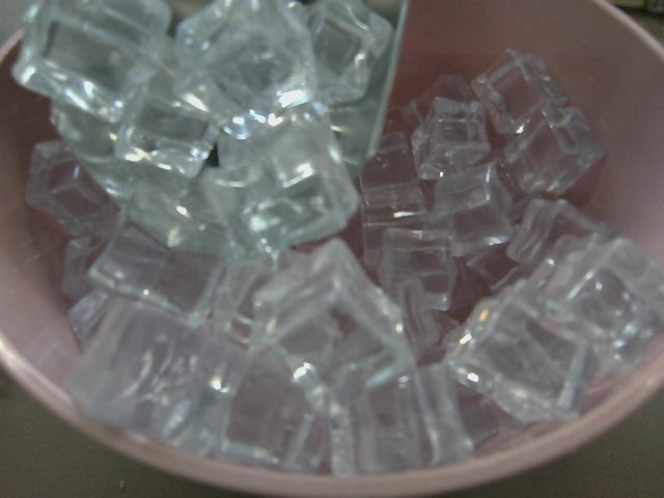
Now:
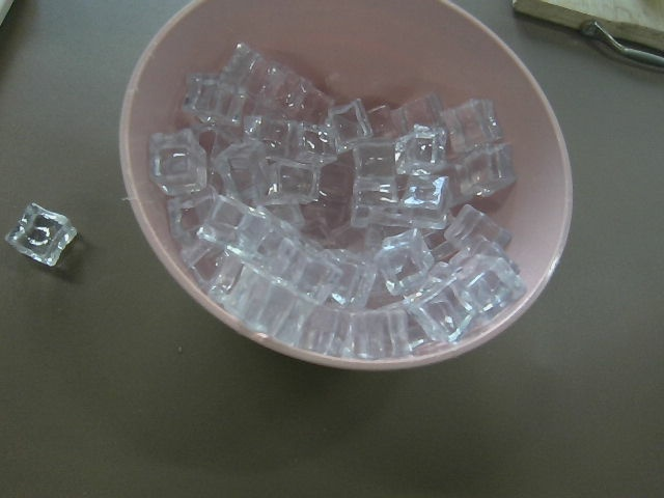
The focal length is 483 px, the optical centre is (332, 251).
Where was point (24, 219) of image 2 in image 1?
out of view
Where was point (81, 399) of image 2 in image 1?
out of view
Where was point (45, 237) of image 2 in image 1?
out of view
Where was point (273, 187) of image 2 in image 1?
moved
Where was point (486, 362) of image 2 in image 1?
[597, 452]
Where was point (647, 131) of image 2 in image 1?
out of view
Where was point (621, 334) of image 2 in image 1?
out of view
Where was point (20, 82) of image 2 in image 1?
out of view
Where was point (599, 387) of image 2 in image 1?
out of view
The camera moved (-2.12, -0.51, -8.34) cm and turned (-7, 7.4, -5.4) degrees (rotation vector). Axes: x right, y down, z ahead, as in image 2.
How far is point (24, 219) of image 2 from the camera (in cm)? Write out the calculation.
Match in image 1: out of view, so can't triangulate
Estimated depth ≈ 26.0 cm
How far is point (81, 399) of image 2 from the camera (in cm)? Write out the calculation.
Match in image 1: out of view, so can't triangulate
Estimated depth ≈ 23.5 cm
